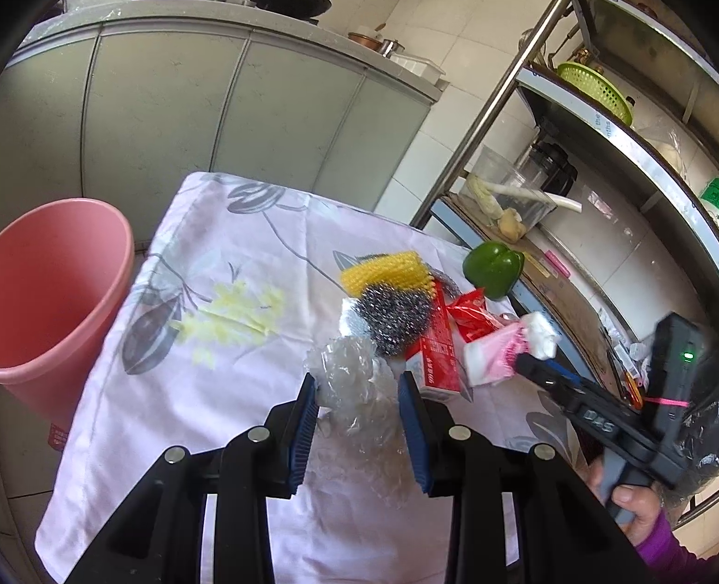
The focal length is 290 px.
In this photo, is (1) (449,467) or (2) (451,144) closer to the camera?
(1) (449,467)

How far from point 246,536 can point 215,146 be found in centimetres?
85.7

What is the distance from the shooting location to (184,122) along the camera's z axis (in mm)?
539

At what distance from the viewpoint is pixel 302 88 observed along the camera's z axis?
26.16 inches

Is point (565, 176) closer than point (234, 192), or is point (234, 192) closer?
point (234, 192)

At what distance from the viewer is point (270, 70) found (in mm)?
567

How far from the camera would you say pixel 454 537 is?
0.141 ft

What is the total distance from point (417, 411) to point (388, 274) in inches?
6.44

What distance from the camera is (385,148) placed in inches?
40.85

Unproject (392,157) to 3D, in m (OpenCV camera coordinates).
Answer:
(0.136, -0.565, 1.102)

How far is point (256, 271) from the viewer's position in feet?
0.84

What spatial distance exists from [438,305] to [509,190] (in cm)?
49.4

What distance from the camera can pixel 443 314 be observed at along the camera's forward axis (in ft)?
0.93

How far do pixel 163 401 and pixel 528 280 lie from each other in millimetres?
598

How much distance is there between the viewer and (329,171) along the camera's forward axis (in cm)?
98.4

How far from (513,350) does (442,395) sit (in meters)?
0.07

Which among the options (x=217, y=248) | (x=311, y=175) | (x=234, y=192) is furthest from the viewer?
(x=311, y=175)

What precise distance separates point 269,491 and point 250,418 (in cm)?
11.3

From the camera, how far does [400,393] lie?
11.1cm

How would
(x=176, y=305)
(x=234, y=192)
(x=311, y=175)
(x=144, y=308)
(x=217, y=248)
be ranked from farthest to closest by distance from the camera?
(x=311, y=175), (x=234, y=192), (x=217, y=248), (x=176, y=305), (x=144, y=308)

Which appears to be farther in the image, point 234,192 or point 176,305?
point 234,192

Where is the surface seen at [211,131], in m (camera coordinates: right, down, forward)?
(-0.396, -0.440, 0.613)

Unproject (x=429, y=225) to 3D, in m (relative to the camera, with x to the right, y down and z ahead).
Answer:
(0.190, -0.185, 0.759)
